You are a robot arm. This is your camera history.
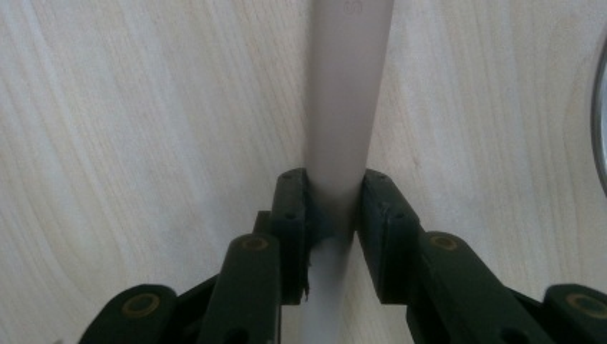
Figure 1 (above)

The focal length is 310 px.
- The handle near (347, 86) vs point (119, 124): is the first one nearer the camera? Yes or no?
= yes
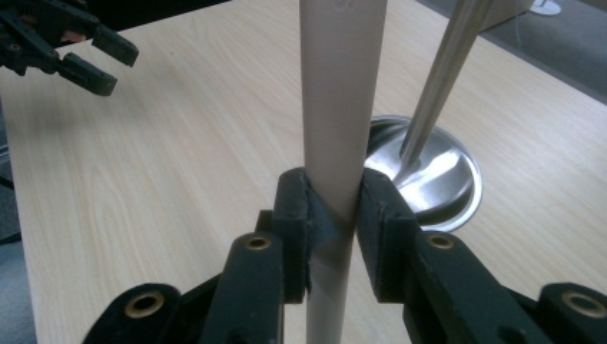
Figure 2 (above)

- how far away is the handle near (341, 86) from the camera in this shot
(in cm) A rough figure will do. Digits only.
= 7
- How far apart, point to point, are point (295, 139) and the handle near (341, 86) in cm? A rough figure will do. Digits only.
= 25
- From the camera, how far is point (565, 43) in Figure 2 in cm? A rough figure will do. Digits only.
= 167
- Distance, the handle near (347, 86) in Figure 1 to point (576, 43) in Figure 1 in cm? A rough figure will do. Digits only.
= 10
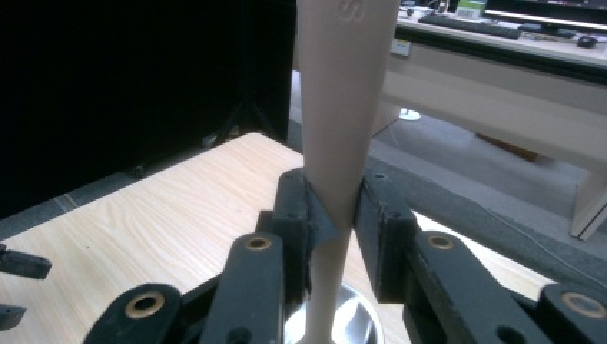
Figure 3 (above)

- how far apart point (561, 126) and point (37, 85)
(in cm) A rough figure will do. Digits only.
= 193
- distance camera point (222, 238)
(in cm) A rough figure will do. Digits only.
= 45
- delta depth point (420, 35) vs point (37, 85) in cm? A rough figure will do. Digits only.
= 36
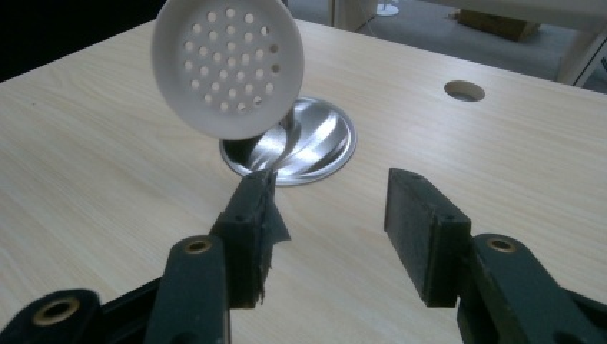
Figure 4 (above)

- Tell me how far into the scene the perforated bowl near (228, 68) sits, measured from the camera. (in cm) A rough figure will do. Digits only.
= 24
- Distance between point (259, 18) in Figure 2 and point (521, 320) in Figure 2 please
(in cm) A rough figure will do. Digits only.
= 50
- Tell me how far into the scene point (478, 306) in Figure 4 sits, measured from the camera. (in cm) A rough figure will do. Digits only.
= 7
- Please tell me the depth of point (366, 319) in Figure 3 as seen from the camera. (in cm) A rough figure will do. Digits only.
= 36
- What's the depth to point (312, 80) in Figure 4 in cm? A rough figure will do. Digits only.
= 42
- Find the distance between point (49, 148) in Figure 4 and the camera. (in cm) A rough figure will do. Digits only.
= 33
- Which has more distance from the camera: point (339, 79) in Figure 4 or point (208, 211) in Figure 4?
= point (339, 79) in Figure 4
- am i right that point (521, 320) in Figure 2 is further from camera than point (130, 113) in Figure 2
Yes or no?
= no
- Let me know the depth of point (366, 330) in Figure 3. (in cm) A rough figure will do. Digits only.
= 35
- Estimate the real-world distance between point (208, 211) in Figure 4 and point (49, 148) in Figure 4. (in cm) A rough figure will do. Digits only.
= 21
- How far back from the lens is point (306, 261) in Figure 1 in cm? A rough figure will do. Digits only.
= 8
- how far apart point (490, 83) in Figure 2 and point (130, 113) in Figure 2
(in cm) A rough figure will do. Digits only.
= 43
